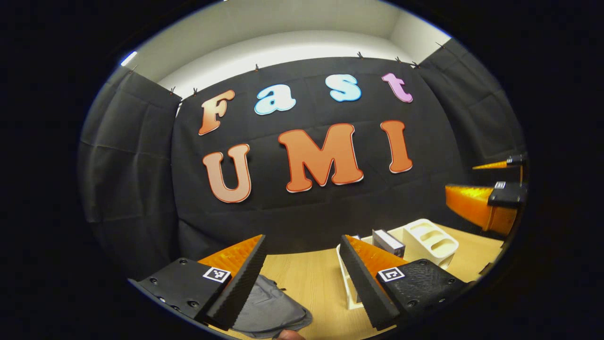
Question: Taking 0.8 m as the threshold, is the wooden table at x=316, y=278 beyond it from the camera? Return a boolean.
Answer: false

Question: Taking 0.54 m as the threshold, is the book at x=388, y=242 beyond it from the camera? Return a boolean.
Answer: false

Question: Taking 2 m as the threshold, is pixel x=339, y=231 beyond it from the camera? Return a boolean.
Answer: false

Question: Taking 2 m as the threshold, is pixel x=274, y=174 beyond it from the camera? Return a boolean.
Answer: false

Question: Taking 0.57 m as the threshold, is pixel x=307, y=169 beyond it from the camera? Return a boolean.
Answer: true

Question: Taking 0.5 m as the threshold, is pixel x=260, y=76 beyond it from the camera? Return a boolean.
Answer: true

